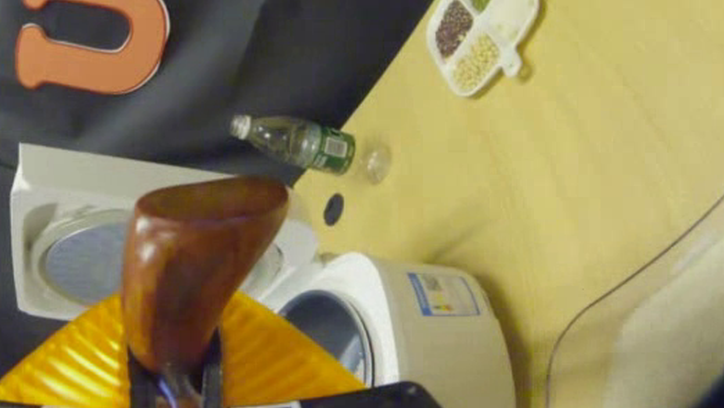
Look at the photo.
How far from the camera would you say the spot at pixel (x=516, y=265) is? 39 cm
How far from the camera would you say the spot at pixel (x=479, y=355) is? 30 cm
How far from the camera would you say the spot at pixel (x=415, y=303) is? 30 cm
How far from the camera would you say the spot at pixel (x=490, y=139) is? 47 cm
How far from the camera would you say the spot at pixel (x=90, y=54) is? 66 cm
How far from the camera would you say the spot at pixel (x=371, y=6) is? 73 cm
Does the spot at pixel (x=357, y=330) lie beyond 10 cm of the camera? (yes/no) yes
